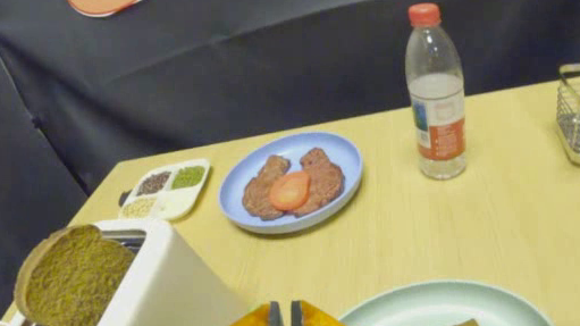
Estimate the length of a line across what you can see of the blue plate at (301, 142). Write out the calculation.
Actual size ≈ 20.9 cm
Edge pixels: (227, 216), (357, 151)
Apparent size = √((357 − 227)² + (216 − 151)²) = 145 px
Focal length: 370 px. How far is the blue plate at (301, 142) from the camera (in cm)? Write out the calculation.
Depth = focal length × actual size ÷ apparent size = 370 × 20.9 ÷ 145 = 53.3 cm
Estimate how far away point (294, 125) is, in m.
0.803
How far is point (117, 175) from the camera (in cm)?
73.0
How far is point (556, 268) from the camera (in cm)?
26.5
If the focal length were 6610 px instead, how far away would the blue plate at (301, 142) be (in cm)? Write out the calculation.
Depth = focal length × actual size ÷ apparent size = 6610 × 20.9 ÷ 145 = 952.8 cm
